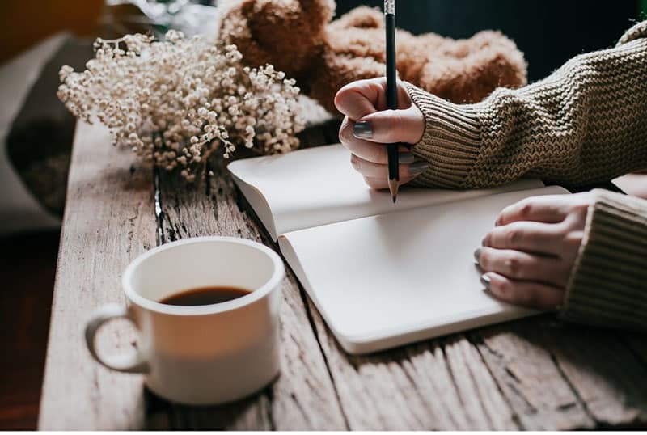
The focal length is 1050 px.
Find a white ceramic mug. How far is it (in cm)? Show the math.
Pixel: (200, 331)
Opposite edges: (97, 360), (280, 289)
Span in pixels = √((280 − 97)² + (360 − 289)²) = 196 px
Physical span ≈ 10.8 cm
Depth = focal length × physical span ÷ span in pixels = 1050 × 10.8 ÷ 196 = 57.9 cm
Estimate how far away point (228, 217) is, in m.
0.773
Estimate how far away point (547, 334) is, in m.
0.622
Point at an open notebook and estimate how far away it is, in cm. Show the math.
Pixel: (378, 247)
Opposite edges: (228, 166), (531, 312)
Span in pixels = √((531 − 228)² + (312 − 166)²) = 336 px
Physical span ≈ 22.3 cm
Depth = focal length × physical span ÷ span in pixels = 1050 × 22.3 ÷ 336 = 69.7 cm
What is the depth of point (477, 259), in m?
0.667
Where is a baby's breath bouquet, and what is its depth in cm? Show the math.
Pixel: (182, 99)
Opposite edges: (61, 79), (301, 120)
Span in pixels = √((301 − 61)² + (120 − 79)²) = 243 px
Physical span ≈ 20.1 cm
Depth = focal length × physical span ÷ span in pixels = 1050 × 20.1 ÷ 243 = 86.9 cm
